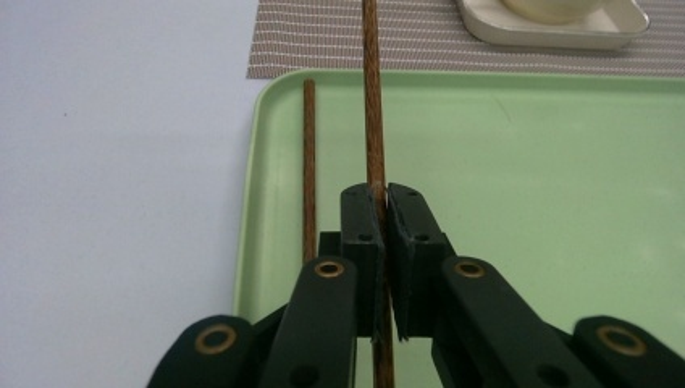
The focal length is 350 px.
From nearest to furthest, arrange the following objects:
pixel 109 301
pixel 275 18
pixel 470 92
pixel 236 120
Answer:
pixel 109 301
pixel 236 120
pixel 470 92
pixel 275 18

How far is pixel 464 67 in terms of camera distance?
0.826 feet

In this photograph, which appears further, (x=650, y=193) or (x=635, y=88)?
(x=635, y=88)

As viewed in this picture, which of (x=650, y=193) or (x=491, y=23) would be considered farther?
(x=491, y=23)

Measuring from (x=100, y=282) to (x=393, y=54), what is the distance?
0.735ft

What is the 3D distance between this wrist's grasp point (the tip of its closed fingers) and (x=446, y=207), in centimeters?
8.5

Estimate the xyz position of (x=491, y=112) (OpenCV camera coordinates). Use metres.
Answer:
(0.097, -0.052, 0.225)

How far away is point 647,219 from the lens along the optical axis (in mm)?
190

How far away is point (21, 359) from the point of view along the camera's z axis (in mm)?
134

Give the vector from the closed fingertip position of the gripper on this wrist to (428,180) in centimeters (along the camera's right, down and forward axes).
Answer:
(3.7, -1.4, 8.0)

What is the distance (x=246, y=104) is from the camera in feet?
0.711

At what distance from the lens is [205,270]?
0.159 meters

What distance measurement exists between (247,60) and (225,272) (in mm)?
150

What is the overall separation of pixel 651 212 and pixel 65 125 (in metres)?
0.333

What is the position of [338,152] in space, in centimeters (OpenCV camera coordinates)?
(-0.2, -2.3, 19.8)

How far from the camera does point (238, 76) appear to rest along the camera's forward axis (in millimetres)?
229

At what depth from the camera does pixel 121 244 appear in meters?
0.162

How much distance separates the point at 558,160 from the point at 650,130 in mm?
80

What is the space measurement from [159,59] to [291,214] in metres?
0.151

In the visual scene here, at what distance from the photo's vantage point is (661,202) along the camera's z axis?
19.7 centimetres

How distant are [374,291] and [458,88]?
192 millimetres

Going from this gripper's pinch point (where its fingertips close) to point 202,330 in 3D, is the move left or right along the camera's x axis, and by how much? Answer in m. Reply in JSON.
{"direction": "left", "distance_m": 0.034}

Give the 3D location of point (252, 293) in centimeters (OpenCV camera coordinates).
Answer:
(-3.9, 4.4, 15.2)

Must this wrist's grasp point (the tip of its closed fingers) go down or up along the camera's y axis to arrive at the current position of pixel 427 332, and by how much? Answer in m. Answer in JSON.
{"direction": "down", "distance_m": 0.024}

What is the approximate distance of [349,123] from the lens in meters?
0.211

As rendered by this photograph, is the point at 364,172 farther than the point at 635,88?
No

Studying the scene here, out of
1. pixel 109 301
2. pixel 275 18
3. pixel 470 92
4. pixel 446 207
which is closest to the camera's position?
pixel 109 301
